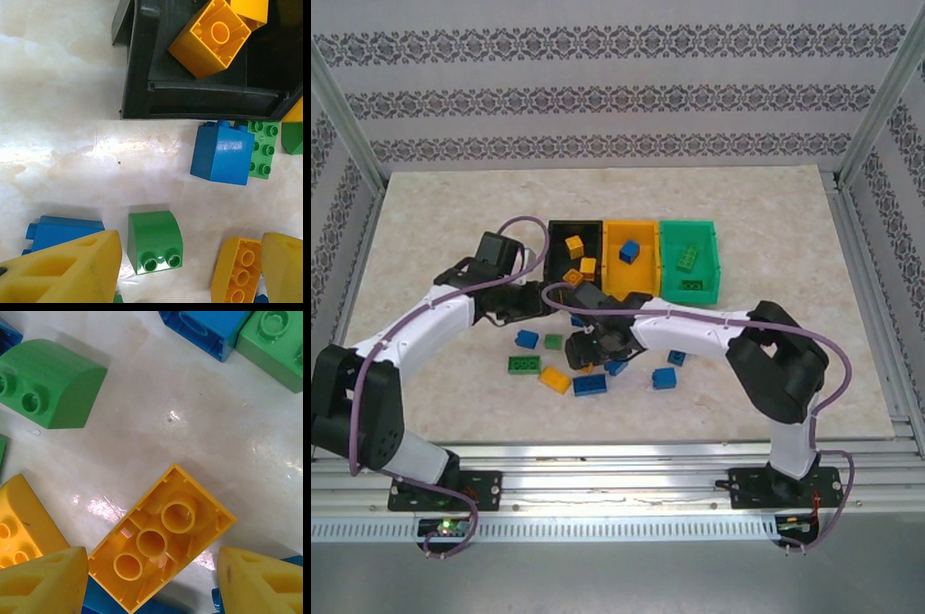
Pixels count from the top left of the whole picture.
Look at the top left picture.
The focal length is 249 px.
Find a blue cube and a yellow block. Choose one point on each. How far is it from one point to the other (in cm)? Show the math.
Blue cube: pixel (222, 151), depth: about 17.2 cm
Yellow block: pixel (208, 37), depth: about 15.0 cm
Difference across the image: about 7.0 cm
Depth difference = 17.2 - 15.0 = 2.2 cm
Total distance = sqrt(difference across the image^2 + depth difference^2) = sqrt(7.0^2 + 2.2^2) = 7.3 cm
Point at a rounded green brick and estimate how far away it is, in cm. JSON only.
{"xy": [155, 240], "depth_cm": 16.2}
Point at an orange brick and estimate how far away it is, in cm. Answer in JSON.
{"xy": [238, 271], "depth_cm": 19.7}
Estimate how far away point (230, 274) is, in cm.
19.3
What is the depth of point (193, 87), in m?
0.145
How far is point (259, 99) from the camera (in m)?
0.169
